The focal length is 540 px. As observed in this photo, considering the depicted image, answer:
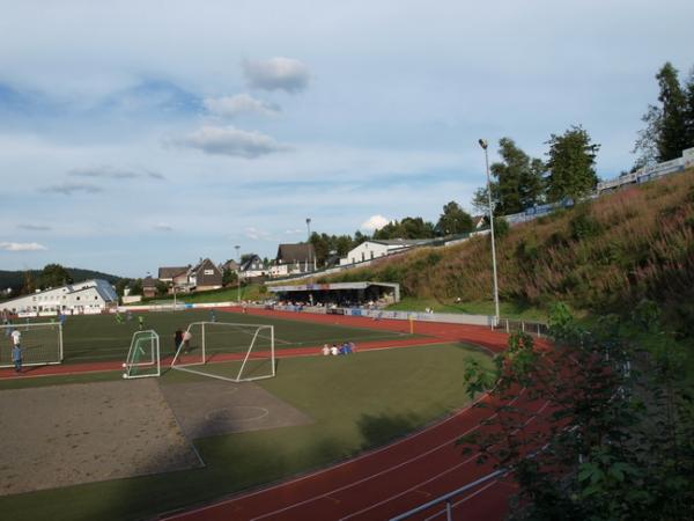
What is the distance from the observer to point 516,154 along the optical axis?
259 ft

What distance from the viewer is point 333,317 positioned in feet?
203

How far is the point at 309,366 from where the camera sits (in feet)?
91.5

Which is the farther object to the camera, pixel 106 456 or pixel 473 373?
pixel 106 456

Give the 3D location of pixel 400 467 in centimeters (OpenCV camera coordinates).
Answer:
(127, 487, 1285)

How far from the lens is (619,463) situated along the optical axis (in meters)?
3.55

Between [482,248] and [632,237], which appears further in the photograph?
[482,248]

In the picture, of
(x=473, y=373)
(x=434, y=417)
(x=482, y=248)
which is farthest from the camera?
(x=482, y=248)

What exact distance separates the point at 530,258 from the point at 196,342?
29.7 metres

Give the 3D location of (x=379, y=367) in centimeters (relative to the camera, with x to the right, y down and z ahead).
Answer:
(162, 525, 2672)

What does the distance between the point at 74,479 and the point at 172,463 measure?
2168 millimetres

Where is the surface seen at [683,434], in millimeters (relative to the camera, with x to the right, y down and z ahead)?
(2883, 1493, 4672)

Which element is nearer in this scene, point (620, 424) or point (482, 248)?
point (620, 424)

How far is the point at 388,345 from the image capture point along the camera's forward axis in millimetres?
35750

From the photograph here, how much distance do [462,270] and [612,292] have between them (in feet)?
72.0

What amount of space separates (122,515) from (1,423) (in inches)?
365

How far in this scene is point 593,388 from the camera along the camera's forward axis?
4.57 m

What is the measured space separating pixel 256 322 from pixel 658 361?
57862 millimetres

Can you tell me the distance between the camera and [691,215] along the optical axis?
33.1 m

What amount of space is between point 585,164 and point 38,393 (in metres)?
63.0

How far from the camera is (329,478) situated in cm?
1229

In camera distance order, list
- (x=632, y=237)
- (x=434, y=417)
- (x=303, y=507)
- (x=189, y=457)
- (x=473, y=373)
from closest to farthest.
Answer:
(x=473, y=373), (x=303, y=507), (x=189, y=457), (x=434, y=417), (x=632, y=237)

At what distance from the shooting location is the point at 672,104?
208 ft
